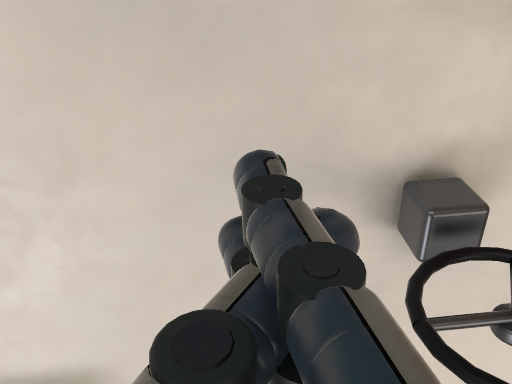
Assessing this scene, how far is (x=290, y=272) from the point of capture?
2.93 inches

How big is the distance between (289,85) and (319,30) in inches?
1.62

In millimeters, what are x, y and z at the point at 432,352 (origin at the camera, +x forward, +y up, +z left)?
(249, -88, -96)

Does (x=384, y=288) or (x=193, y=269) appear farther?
(x=384, y=288)

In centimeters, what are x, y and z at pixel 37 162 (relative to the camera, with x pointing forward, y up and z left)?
(33.0, 2.1, 15.8)

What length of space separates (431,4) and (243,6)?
12.5cm

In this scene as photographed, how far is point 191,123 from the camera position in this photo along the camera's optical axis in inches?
12.88

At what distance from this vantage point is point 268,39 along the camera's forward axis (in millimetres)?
303

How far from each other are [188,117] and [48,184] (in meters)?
0.118

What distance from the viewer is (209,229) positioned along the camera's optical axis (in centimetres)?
37.4

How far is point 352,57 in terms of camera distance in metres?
0.315

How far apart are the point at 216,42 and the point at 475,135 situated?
21.1 cm

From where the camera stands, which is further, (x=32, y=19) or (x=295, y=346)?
(x=32, y=19)

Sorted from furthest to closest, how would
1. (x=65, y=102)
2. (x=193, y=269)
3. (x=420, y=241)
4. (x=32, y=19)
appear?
(x=193, y=269), (x=420, y=241), (x=65, y=102), (x=32, y=19)

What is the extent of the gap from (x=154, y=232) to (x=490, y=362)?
393 millimetres

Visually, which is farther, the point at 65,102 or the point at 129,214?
the point at 129,214

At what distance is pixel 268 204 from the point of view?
0.307 ft

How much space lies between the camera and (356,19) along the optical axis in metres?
0.302

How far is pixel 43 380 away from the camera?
44.3 cm

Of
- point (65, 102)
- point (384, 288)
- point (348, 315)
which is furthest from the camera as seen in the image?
point (384, 288)

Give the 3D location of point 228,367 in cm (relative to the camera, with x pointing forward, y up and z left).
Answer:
(6.9, -2.6, 0.4)

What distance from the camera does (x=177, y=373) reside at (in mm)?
68

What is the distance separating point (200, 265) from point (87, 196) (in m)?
0.110
